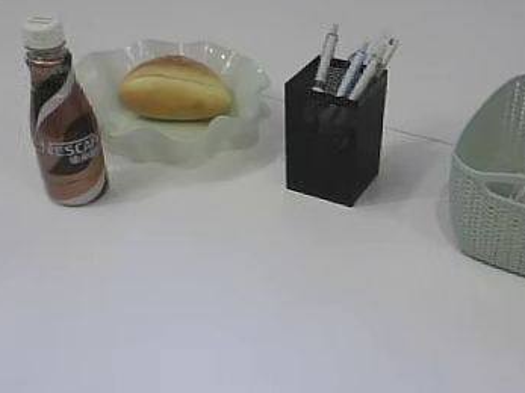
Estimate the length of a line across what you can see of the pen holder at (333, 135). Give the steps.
Real size ≈ 13.0 cm
Edges: (325, 198), (338, 60)
Size in pixels = √((338 − 325)² + (198 − 60)²) = 139 px
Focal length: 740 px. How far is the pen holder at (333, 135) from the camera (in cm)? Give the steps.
Depth = focal length × real size / size in pixels = 740 × 13.0 / 139 = 69.2 cm
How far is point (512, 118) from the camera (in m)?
0.71
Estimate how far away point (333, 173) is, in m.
0.69
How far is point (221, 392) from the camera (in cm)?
52.3
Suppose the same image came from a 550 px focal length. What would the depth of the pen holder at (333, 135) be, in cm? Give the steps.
Depth = focal length × real size / size in pixels = 550 × 13.0 / 139 = 51.4 cm
